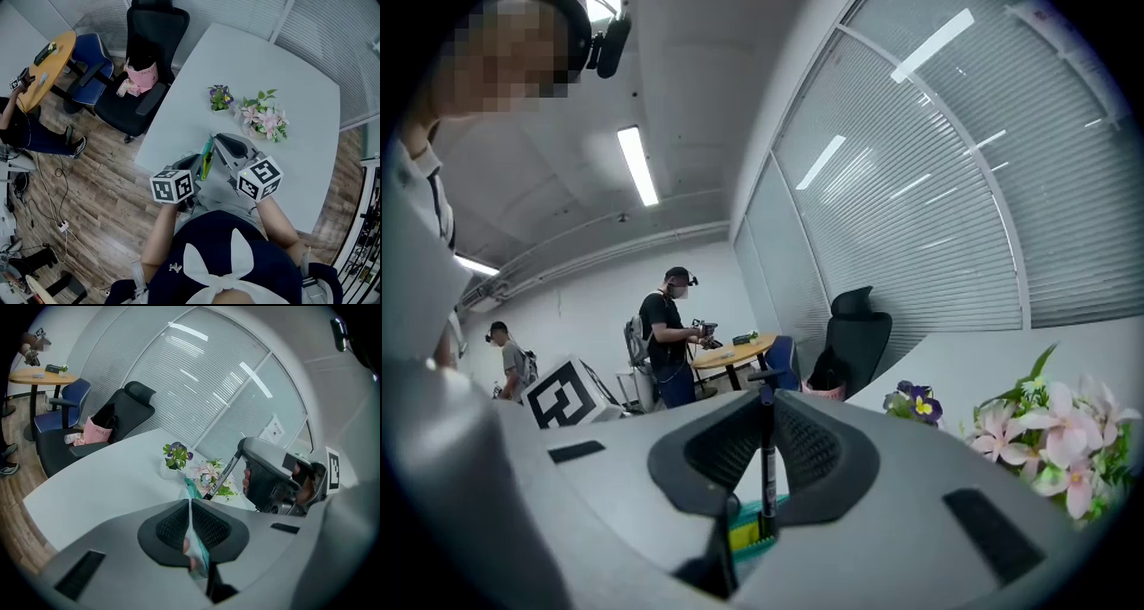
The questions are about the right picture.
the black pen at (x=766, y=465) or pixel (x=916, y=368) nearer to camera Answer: The black pen at (x=766, y=465) is nearer the lens.
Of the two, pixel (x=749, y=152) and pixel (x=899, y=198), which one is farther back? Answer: My answer is pixel (x=749, y=152).
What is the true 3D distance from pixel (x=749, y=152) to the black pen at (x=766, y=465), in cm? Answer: About 238.1 centimeters, straight-line.
